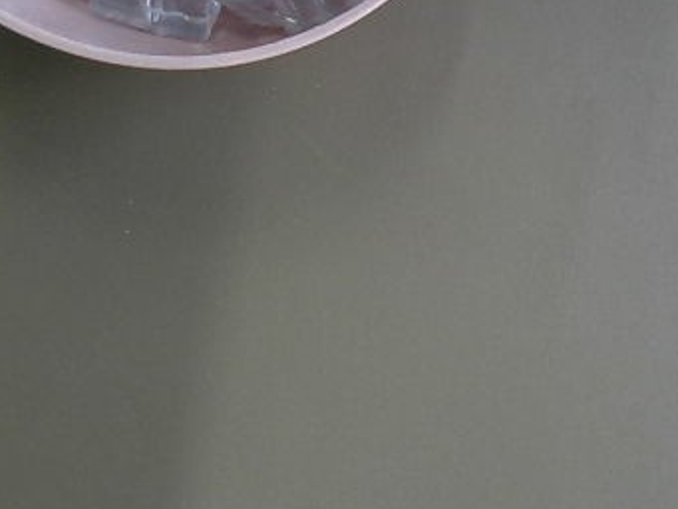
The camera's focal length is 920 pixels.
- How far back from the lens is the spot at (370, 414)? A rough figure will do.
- About 36 cm
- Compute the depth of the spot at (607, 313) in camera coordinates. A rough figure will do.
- About 36 cm
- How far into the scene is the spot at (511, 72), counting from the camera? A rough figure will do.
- About 35 cm
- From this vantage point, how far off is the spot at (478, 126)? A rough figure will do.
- About 35 cm
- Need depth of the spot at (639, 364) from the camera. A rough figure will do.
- About 36 cm
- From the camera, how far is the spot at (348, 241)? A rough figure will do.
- About 36 cm
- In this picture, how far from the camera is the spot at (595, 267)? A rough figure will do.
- About 35 cm
